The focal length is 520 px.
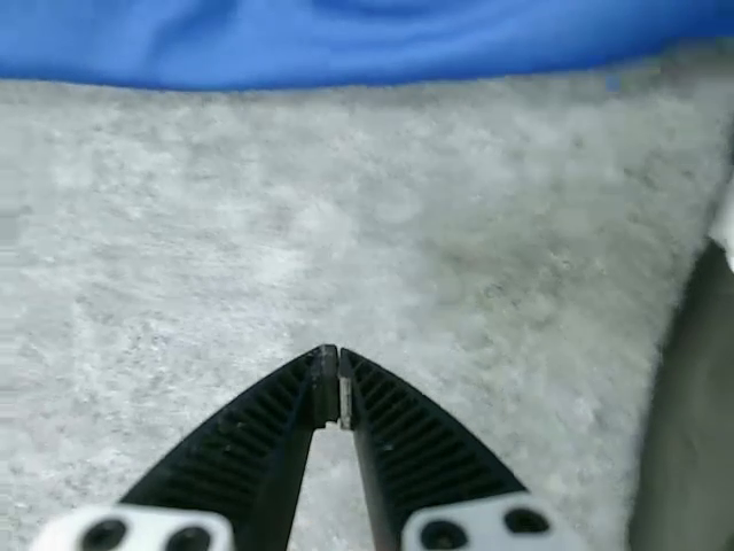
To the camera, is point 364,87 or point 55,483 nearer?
point 364,87

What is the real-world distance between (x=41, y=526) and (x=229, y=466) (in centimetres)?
15.7

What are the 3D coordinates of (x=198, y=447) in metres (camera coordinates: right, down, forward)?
(-0.028, 0.032, 0.094)

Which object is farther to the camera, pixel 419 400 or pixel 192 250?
pixel 192 250

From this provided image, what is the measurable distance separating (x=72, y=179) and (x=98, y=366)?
0.063 metres

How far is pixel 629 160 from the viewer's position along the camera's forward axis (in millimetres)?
152

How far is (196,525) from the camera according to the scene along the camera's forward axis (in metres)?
0.074

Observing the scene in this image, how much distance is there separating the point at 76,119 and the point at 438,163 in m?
0.108

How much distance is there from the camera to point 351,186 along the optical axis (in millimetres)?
157

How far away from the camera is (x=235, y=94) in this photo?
0.152 m

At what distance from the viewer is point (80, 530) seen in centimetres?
7.2

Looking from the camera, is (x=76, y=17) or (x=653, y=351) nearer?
(x=76, y=17)

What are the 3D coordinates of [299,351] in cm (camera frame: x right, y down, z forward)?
(-1.8, 2.7, 17.3)

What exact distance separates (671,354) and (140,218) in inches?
6.83

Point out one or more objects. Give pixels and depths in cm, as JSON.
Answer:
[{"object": "blue shirt", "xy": [345, 39], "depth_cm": 13.6}]

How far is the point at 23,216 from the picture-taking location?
0.540 feet

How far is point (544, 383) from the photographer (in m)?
0.173

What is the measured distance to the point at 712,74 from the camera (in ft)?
0.475
